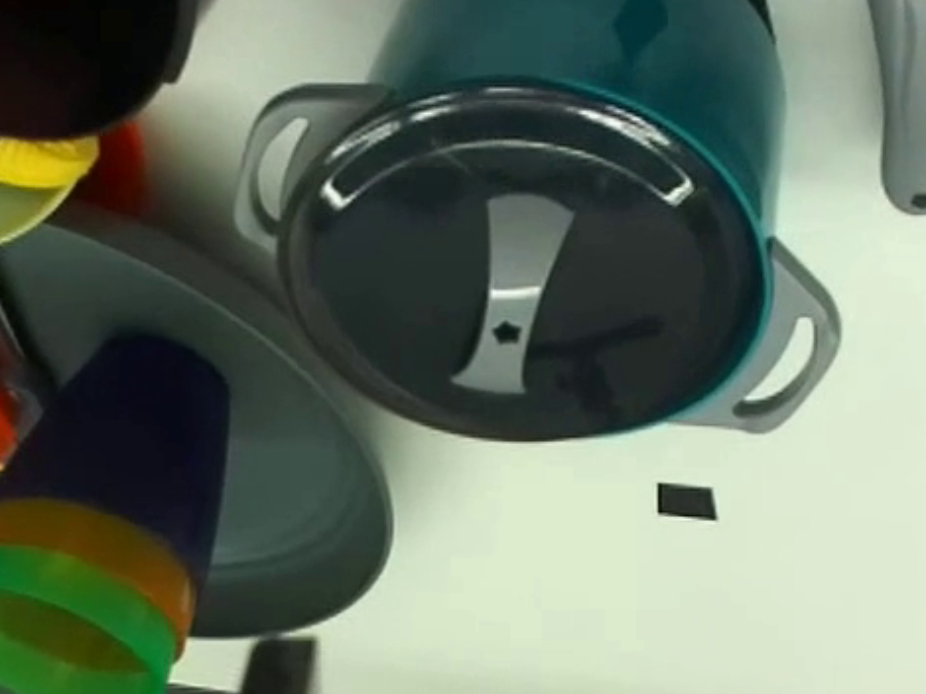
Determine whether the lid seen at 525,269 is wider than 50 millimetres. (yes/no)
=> yes
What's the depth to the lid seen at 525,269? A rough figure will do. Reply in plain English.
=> Seen from the camera, the lid seen at 525,269 lies at a depth of 334 millimetres.
